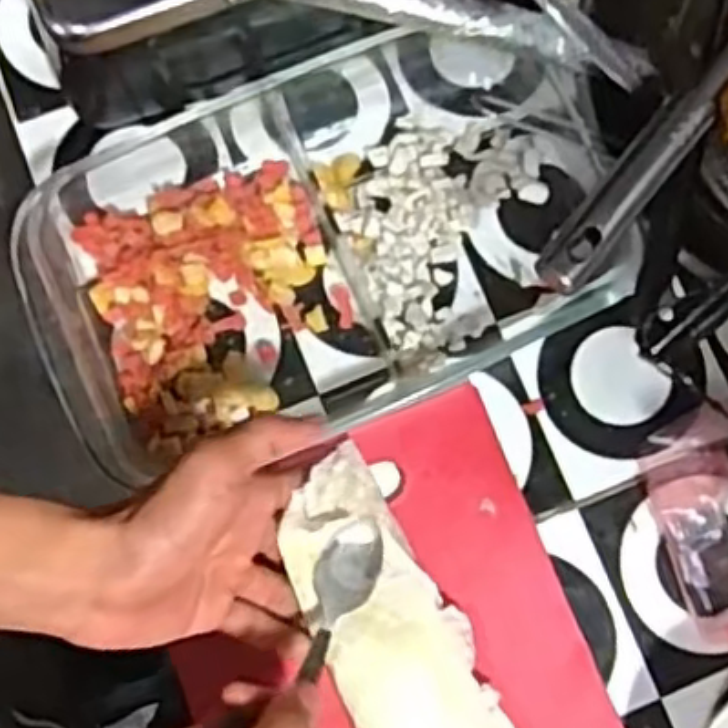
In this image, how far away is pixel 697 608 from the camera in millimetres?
498

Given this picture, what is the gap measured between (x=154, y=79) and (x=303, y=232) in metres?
0.106

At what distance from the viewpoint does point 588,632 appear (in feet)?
1.652

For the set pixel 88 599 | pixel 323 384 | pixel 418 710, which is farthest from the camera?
pixel 323 384

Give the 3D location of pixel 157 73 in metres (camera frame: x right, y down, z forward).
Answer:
(-0.102, -0.145, 0.524)

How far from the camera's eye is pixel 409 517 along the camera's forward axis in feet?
1.660

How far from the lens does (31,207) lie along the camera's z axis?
1.699 feet

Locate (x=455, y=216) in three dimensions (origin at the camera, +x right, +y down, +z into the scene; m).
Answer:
(0.048, -0.077, 0.536)

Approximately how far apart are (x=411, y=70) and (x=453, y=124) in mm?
36

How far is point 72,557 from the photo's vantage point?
401 mm

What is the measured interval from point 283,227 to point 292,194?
0.063ft

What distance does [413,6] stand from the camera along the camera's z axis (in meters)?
0.436

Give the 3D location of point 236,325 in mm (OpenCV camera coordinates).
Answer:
(-65, -20, 537)

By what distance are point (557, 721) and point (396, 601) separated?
0.308 feet

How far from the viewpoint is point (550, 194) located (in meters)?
0.538

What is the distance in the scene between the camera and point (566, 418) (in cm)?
52.4

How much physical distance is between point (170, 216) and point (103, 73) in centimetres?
8.0

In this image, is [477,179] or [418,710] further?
[477,179]

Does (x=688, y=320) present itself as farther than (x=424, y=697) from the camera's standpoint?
No

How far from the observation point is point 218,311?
1.775 feet

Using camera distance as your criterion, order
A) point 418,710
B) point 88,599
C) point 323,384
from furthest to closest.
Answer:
point 323,384 → point 418,710 → point 88,599

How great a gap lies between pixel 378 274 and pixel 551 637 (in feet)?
0.650

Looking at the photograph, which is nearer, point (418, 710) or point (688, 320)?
point (688, 320)
